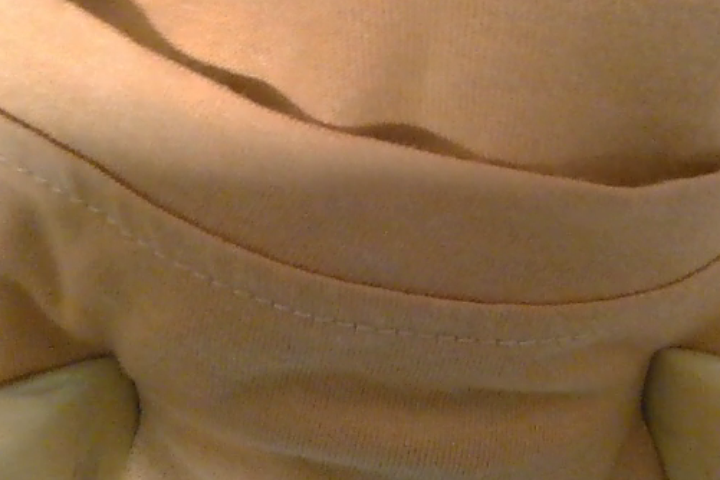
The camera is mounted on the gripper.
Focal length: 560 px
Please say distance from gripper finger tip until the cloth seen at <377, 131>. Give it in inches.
1.7
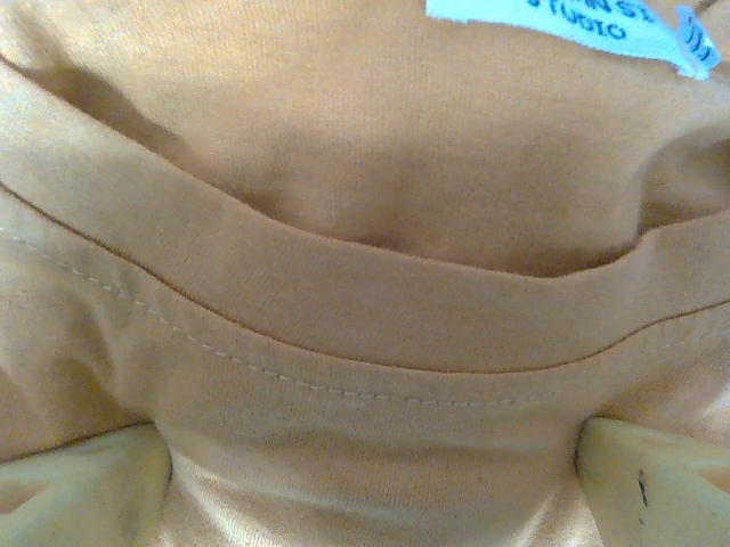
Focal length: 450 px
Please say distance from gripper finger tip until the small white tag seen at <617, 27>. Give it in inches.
3.6
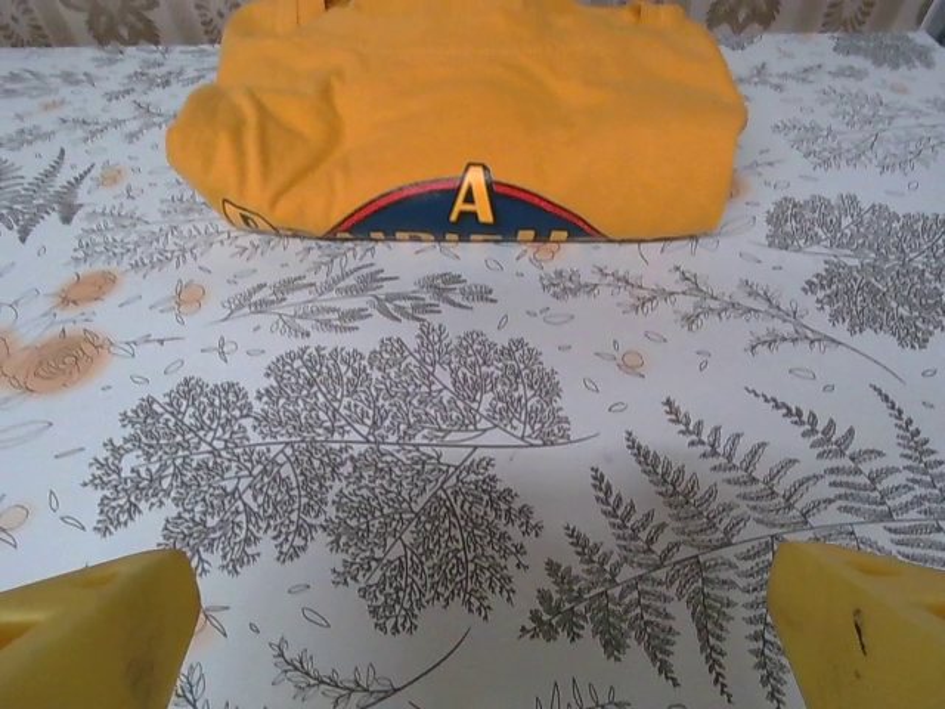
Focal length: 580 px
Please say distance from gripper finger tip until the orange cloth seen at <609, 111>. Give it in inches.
7.4
